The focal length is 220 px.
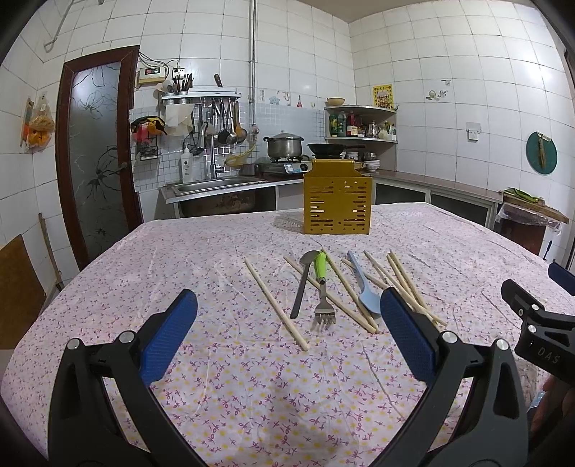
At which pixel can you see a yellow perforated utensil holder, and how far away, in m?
(337, 200), 0.472 m

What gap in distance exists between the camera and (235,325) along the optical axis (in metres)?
0.233

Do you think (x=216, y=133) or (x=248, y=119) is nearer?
(x=216, y=133)

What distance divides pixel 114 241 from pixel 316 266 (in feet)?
5.302

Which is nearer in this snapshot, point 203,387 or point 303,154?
point 203,387

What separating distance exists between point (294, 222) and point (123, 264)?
42.3 cm

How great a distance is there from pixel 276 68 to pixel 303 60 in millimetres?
357

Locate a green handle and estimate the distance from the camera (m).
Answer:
[321,266], 0.345 m

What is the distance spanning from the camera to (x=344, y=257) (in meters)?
0.390

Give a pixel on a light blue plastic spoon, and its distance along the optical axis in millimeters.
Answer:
(365, 287), 285 millimeters

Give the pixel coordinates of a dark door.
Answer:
(95, 154)

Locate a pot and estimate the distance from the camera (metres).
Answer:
[283, 145], 1.435 metres

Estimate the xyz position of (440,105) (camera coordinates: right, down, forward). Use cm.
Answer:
(140.7, -114.1, 144.7)

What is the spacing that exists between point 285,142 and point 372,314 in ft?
4.534

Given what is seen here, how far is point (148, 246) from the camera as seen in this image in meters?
0.436

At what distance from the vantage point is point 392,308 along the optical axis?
9.4cm

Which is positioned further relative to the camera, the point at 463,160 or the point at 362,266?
the point at 463,160

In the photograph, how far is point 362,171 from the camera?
1.819m

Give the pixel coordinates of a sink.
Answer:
(215, 185)

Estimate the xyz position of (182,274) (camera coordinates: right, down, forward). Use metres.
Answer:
(-0.174, 0.076, 0.334)

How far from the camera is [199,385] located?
15.1cm

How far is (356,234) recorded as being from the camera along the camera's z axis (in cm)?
48.5

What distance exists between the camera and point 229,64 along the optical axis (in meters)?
1.367
